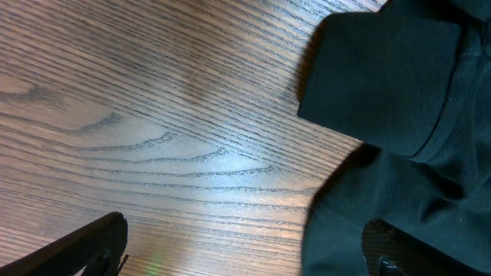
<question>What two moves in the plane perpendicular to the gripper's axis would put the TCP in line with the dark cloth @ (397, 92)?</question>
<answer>7.0 cm right; 4.1 cm up</answer>
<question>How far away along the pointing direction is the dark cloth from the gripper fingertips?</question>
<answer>4.1 cm</answer>
